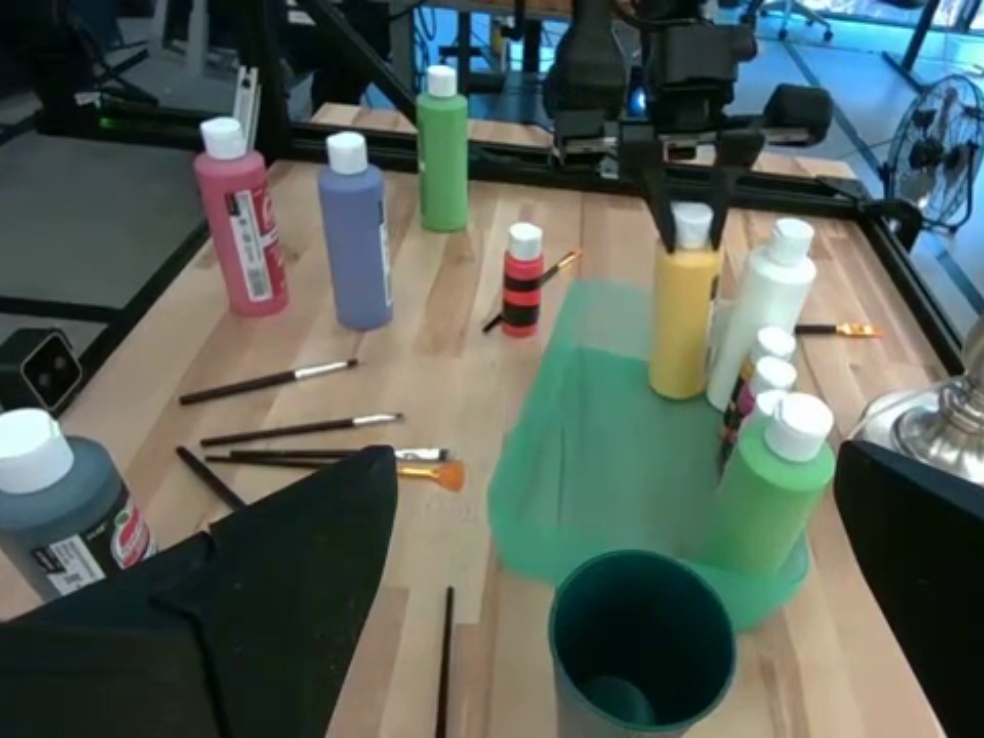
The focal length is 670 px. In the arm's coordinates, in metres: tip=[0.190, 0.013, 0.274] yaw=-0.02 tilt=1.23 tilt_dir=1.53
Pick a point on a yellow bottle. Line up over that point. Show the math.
Yellow bottle: at (681, 308)
Where the gripper would land: below the picture
Error right in the picture ≈ 0.080 m
Error up in the picture ≈ 0.327 m
Picture right, in the arm's axes = (cos(yaw), sin(yaw)) = (cos(-0.02), sin(-0.02)) = (1.000, -0.020)
Picture up, in the arm's axes = (-sin(yaw), cos(yaw)) = (0.020, 1.000)
Move = error right * picture right + error up * picture up = 0.080 * (1.000, -0.020) + 0.327 * (0.020, 1.000) = (0.087, 0.325) m
New position = tip + move = (0.190, 0.013) + (0.087, 0.325) = (0.277, 0.338) m
Length of the move = sqrt(0.087^2 + 0.325^2) = 0.336 m
Lined up before the move (within 0.02 m)? 0.336 >= 0.02, so no
